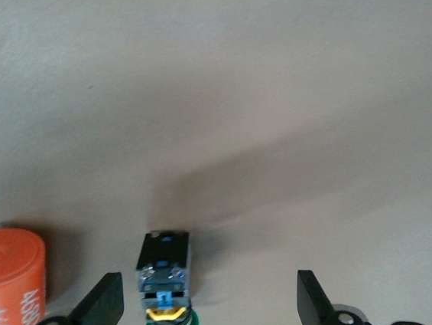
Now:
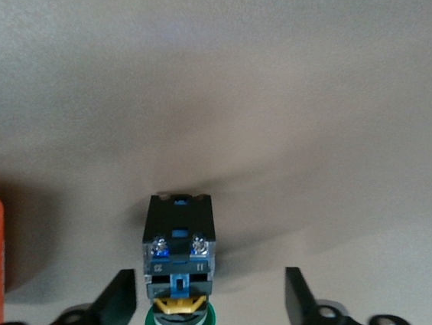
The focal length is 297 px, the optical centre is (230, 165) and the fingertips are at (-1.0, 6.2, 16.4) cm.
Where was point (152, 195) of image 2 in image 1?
[146, 233]
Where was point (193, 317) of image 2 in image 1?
[178, 323]
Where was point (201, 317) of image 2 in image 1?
[186, 322]
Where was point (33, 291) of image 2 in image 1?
[64, 302]
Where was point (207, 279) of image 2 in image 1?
[184, 295]
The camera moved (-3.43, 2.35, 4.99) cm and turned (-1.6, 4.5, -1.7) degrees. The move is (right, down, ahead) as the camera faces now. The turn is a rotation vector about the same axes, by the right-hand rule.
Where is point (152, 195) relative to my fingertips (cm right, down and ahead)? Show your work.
In image 1: (146, 233)
Lens distortion: small
With the camera's turn undone = (146, 233) rotated by (1.6, -4.5, 1.7) degrees = (119, 223)
Shift in x = 119 − 152 = -33 px
Pixels from centre = 119 − 230 = -111 px
Depth = (focal length × move right − pixels from centre × move ahead) ÷ shift = (297 × (-3.43) − (-111) × 4.99) ÷ (-33) = (-1018.71 − (-553.89)) ÷ (-33) = -464.82 ÷ (-33) = 14.1 cm
Right of the camera = (x − centre x) × depth ÷ focal length = (152 − 230) × 14.1 ÷ 297 = -3.7 cm
Down from the camera = (y − centre y) × depth ÷ focal length = (195 − 165) × 14.1 ÷ 297 = 1.4 cm
From the fingertips = (right, down, depth) − fingertips = (-3.7, 1.4, 14.1) − (-1.0, 6.2, 16.4) = (-2.7, -4.8, -2.3) cm
Between the fingers? no
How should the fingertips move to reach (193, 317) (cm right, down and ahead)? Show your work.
In image 1: (178, 323)
Lens distortion: small
With the camera's turn undone = (178, 323) rotated by (1.6, -4.5, 1.7) degrees = (150, 313)
Shift in x = 150 − 193 = -43 px
Pixels from centre = 150 − 230 = -80 px
Depth = (focal length × move right − pixels from centre × move ahead) ÷ shift = (297 × (-3.43) − (-80) × 4.99) ÷ (-43) = (-1018.71 − (-399.2)) ÷ (-43) = -619.51 ÷ (-43) = 14.4 cm
Right of the camera = (x − centre x) × depth ÷ focal length = (193 − 230) × 14.4 ÷ 297 = -1.8 cm
Down from the camera = (y − centre y) × depth ÷ focal length = (317 − 165) × 14.4 ÷ 297 = 7.4 cm
From the fingertips = (right, down, depth) − fingertips = (-1.8, 7.4, 14.4) − (-1.0, 6.2, 16.4) = (-0.8, 1.2, -2.0) cm
Between the fingers? yes
